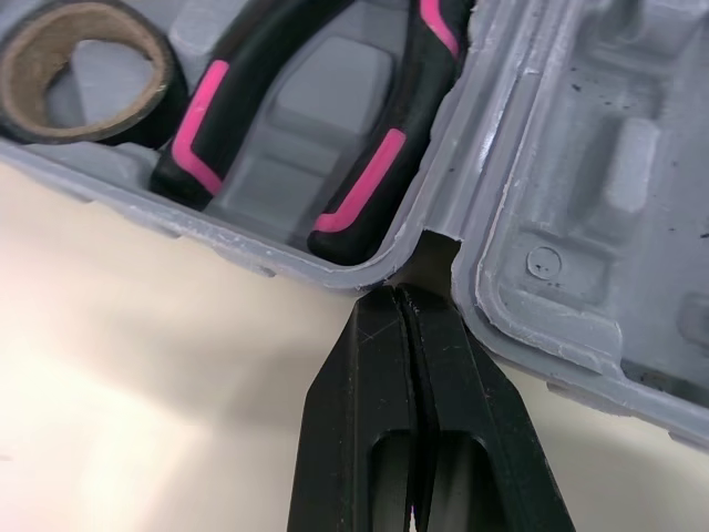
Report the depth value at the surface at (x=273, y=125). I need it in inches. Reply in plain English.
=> The surface at (x=273, y=125) has a depth from the camera of 4.2 in.
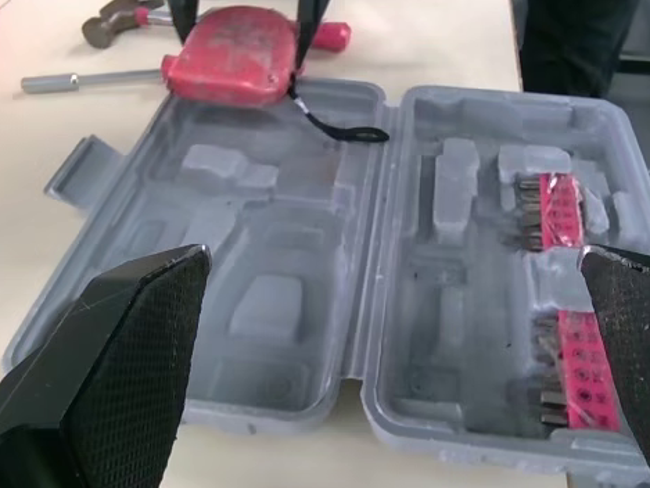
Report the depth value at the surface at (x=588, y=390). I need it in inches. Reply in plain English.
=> The surface at (x=588, y=390) has a depth from the camera of 7.4 in.
